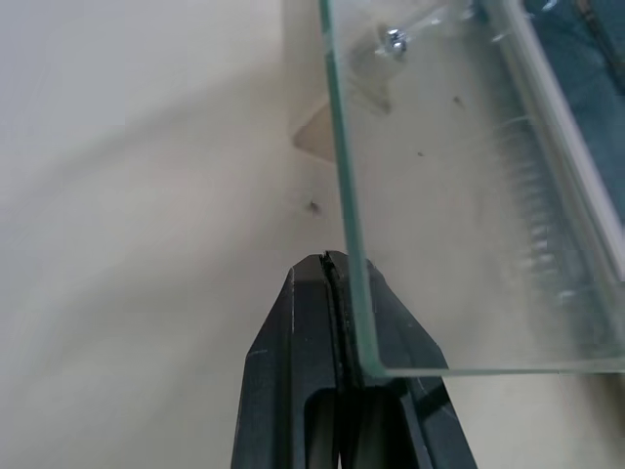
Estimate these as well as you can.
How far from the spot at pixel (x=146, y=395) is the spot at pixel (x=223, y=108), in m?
0.11 meters
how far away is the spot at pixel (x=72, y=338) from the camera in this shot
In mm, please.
102 millimeters
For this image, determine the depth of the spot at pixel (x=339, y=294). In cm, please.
7 centimeters
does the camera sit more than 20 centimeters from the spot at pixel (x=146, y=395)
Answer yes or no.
no
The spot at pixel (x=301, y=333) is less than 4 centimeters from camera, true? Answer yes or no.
no
